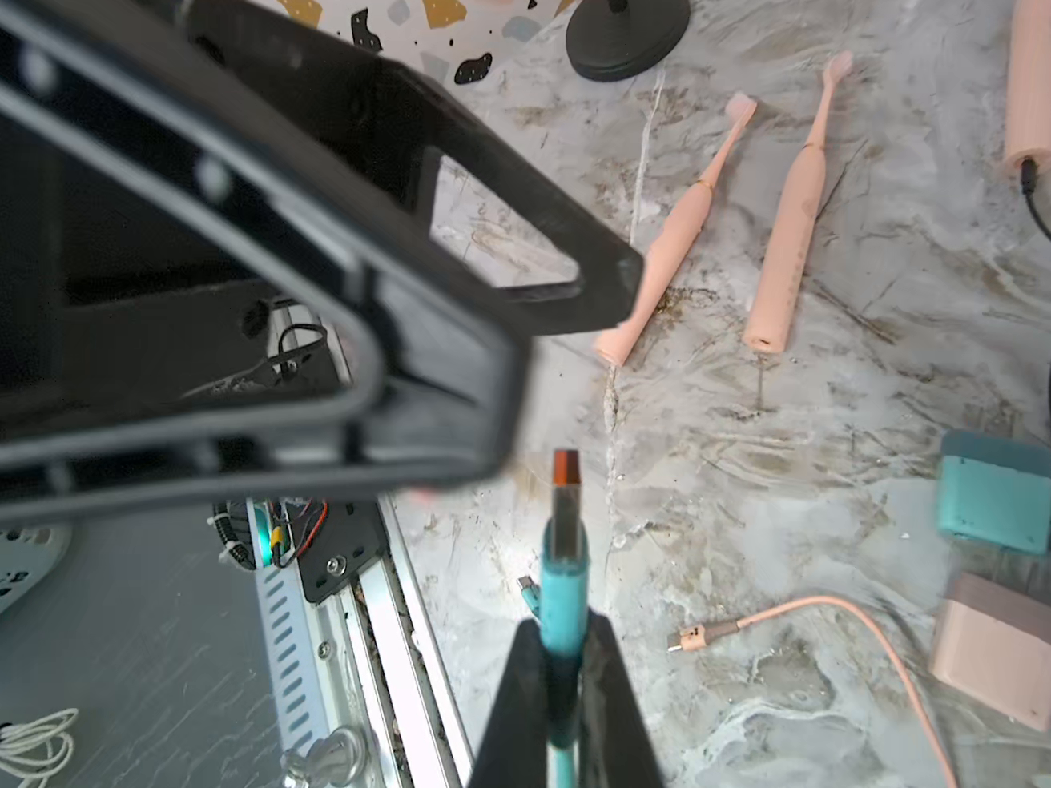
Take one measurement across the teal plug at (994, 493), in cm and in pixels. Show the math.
Actual size ≈ 4.5 cm
Opposite edges: (985, 541), (1005, 439)
Size in the image = √((1005 − 985)² + (541 − 439)²) = 104 px
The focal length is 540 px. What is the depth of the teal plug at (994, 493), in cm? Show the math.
Distance from the camera = focal length × actual size / size in the image = 540 × 4.5 / 104 = 23.4 cm
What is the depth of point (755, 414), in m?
0.324
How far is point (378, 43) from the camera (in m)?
0.552
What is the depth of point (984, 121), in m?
0.337
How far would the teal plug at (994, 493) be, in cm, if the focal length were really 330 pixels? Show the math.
Distance from the camera = focal length × actual size / size in the image = 330 × 4.5 / 104 = 14.3 cm
